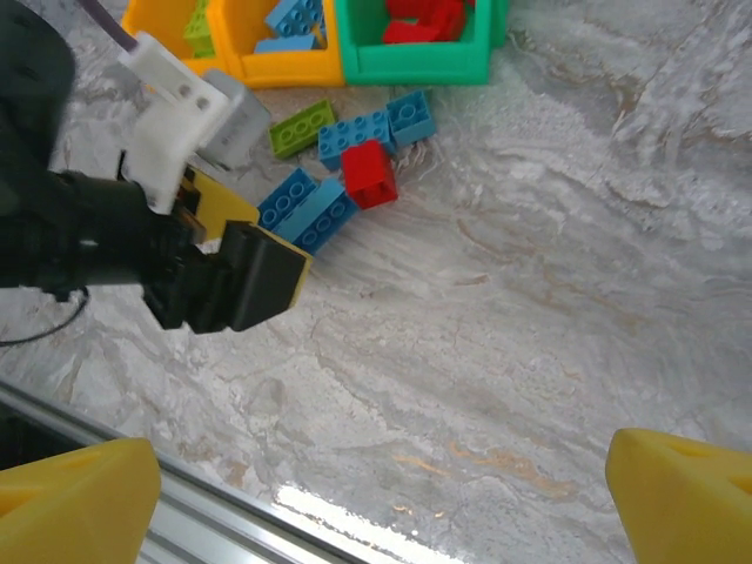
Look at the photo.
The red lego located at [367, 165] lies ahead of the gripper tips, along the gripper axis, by 287 millimeters.
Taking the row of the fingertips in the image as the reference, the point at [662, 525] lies below it.
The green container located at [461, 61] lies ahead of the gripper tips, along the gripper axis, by 306 millimeters.
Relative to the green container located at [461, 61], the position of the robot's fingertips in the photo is lower.
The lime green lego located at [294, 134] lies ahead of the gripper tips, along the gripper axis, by 365 millimeters.
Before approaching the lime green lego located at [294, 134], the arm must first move 75 millimeters left and 16 millimeters up.
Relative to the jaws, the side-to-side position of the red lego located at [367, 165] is 8 millimeters left.
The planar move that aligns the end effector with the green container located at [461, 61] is 62 millimeters right and 76 millimeters up.
